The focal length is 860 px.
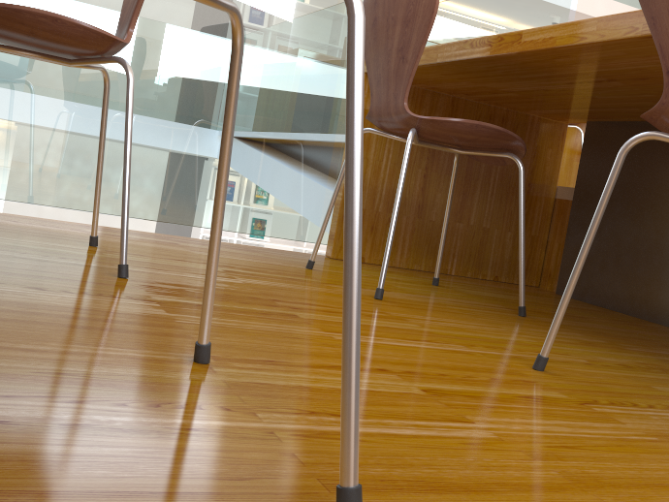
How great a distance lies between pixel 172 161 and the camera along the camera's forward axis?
7.73 ft

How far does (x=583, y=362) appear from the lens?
1.39 m

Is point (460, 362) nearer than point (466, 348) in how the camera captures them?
Yes

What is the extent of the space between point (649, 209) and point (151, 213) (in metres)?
1.37

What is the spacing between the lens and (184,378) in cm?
86

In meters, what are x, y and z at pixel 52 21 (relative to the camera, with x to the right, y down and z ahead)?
(-0.45, -0.36, 1.38)

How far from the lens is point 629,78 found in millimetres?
1812

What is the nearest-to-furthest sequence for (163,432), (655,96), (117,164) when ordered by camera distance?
(163,432) → (655,96) → (117,164)

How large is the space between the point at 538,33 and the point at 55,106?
1.22 meters

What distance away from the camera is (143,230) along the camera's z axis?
12.3m

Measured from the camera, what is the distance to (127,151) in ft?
4.79

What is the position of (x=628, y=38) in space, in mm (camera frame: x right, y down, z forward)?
(513, -371, 1454)

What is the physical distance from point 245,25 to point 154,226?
10.2 meters

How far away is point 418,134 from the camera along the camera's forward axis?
1.91m

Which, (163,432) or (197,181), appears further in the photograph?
(197,181)

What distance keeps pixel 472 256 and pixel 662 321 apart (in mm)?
662

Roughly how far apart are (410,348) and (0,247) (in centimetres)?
79

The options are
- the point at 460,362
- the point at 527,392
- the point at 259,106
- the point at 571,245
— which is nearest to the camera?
the point at 527,392

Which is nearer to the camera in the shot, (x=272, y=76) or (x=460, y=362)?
(x=460, y=362)

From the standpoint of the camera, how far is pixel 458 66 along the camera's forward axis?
2083 millimetres

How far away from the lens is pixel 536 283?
2837 mm

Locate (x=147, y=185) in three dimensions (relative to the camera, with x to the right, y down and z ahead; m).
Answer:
(-0.50, -0.18, 2.34)

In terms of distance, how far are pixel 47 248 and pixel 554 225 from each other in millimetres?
1714
